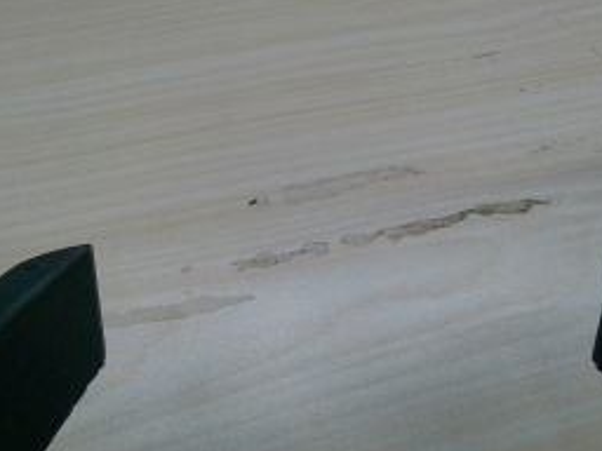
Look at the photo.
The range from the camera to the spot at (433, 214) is 16.1 centimeters.
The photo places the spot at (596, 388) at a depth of 12.3 centimeters.
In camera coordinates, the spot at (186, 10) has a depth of 25.4 centimeters.
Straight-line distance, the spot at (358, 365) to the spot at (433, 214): 5.6 centimeters.
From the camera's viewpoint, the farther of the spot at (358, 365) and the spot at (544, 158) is the spot at (544, 158).
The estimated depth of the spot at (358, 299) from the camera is 14.4 centimeters.
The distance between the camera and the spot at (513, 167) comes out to 17.2 centimeters.
